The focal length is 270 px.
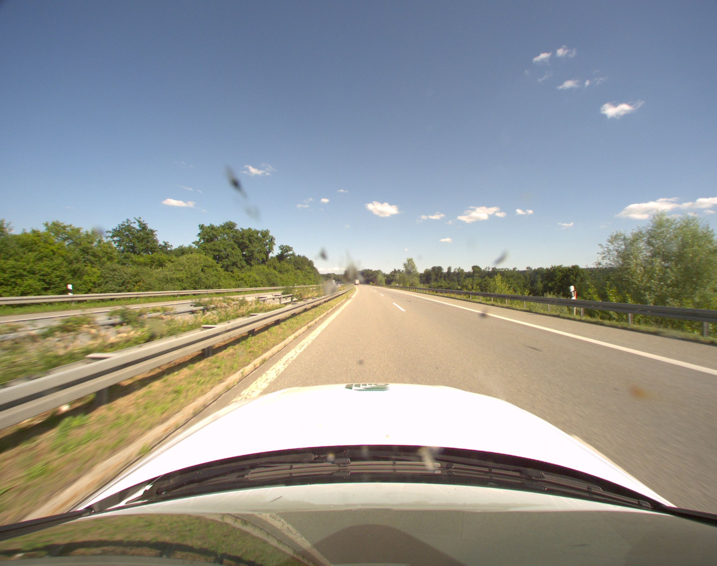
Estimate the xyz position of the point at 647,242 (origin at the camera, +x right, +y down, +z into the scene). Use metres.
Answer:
(14.78, -2.01, 13.96)

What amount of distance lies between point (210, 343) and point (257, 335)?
2377mm

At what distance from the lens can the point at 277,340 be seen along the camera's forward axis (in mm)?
6675

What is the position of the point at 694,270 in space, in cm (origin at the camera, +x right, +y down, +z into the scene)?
(1429, -48, 1159)

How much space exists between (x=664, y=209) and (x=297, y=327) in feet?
62.8

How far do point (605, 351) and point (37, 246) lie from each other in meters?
26.3

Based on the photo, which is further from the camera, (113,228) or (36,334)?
(113,228)

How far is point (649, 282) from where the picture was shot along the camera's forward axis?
1201 cm

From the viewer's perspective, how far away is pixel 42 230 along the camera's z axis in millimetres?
16889

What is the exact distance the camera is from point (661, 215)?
535 inches

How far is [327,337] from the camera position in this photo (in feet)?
25.0

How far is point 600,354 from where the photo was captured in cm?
535

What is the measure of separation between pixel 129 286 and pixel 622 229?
3314cm

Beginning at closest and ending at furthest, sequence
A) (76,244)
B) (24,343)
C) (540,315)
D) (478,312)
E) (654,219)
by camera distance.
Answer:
(24,343) < (540,315) < (478,312) < (654,219) < (76,244)

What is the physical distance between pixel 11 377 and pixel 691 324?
1975 cm

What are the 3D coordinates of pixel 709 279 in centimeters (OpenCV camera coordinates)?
(1432, -7, 1112)

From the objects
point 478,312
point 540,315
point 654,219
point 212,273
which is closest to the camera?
point 540,315

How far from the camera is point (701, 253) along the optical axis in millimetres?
11584

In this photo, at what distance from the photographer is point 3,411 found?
77.2 inches

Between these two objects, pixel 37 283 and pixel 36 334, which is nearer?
pixel 36 334

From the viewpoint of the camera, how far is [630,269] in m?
13.4

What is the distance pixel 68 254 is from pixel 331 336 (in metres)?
20.0
